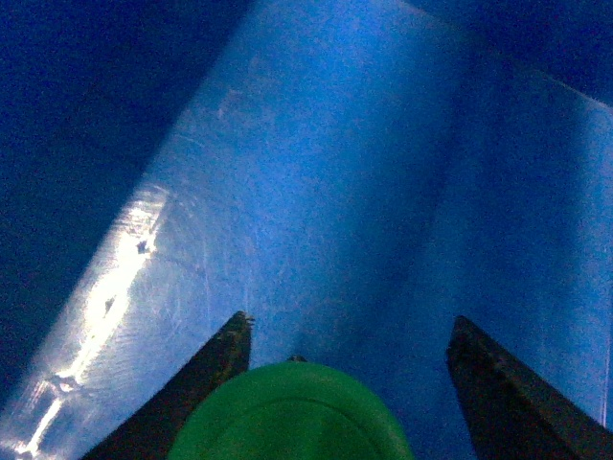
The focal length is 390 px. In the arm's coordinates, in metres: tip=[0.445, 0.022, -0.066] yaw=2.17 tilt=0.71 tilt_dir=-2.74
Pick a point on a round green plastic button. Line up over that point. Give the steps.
Round green plastic button: at (288, 411)
Spot straight below the gripper: (303, 312)
Error right in the picture ≈ -0.018 m
Error up in the picture ≈ -0.013 m
Picture right, in the arm's axes = (cos(yaw), sin(yaw)) = (cos(2.17), sin(2.17)) = (-0.564, 0.826)
Picture up, in the arm's axes = (-sin(yaw), cos(yaw)) = (-0.826, -0.564)
Move = error right · picture right + error up · picture up = -0.018 · (-0.564, 0.826) + (-0.013) · (-0.826, -0.564) = (0.021, -0.008) m
Target = tip + move = (0.445, 0.022) + (0.021, -0.008) = (0.466, 0.014) m
Distance to move = √(0.021² + (-0.008)²) = 0.022 m
Already lined up (within 0.02 m)? 0.022 ≥ 0.02, so no
